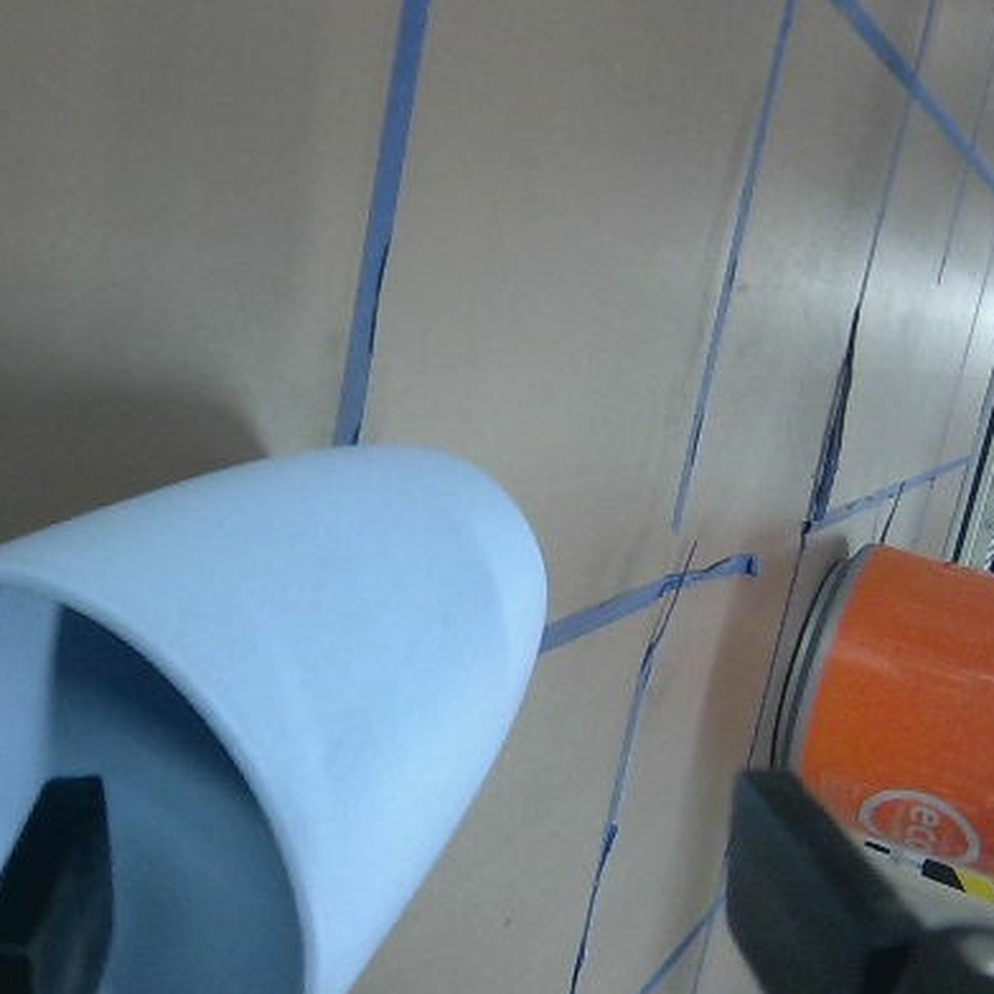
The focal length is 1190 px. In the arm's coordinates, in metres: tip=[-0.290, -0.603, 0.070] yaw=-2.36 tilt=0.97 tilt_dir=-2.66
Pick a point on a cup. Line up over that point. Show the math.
Cup: pixel (265, 720)
Spot straight below the gripper: (410, 796)
Gap right in the image ≈ -0.023 m
Gap up in the image ≈ 0.023 m
Image right, in the arm's axes = (cos(yaw), sin(yaw)) = (cos(-2.36), sin(-2.36)) = (-0.710, -0.704)
Image up, in the arm's axes = (-sin(yaw), cos(yaw)) = (0.704, -0.710)
Move = gap right · image right + gap up · image up = -0.023 · (-0.710, -0.704) + 0.023 · (0.704, -0.710) = (0.033, 0.000) m
New position = tip + move = (-0.290, -0.603) + (0.033, 0.000) = (-0.257, -0.603) m
Distance to move = √(0.033² + 0.000²) = 0.033 m
Lined up before moving (within 0.02 m)? 0.033 ≥ 0.02, so no
